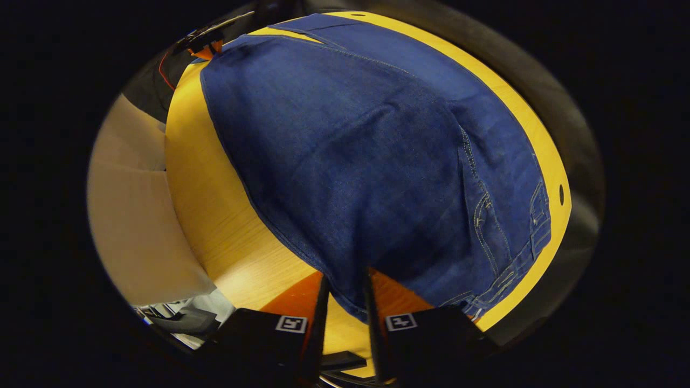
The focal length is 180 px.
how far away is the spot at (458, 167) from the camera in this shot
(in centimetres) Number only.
14.2

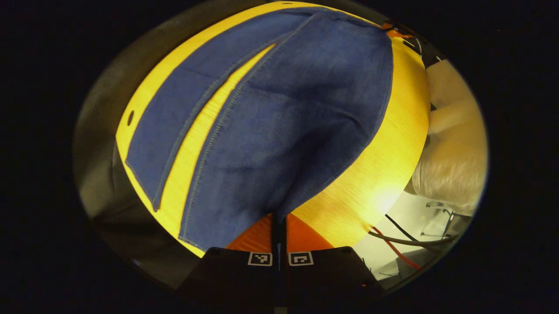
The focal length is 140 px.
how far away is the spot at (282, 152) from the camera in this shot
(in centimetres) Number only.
15.3

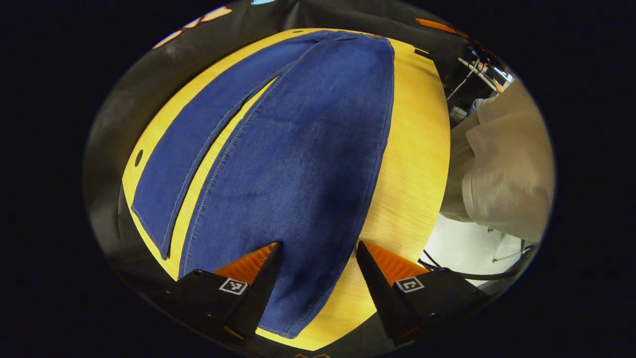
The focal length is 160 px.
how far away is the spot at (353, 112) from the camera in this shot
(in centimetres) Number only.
17.8

